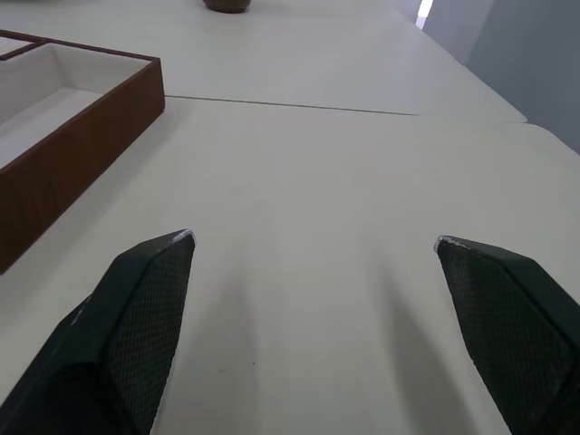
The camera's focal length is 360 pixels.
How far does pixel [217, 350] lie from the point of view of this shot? I'd say 11.0 cm.
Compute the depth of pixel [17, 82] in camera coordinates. It's roughly 20.8 cm from the lens.
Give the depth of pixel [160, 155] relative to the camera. Roughly 19.1 cm.
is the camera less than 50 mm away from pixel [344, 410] Nope.
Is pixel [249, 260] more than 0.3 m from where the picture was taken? Nope.
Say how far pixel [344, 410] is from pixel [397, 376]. About 2.1 cm apart.
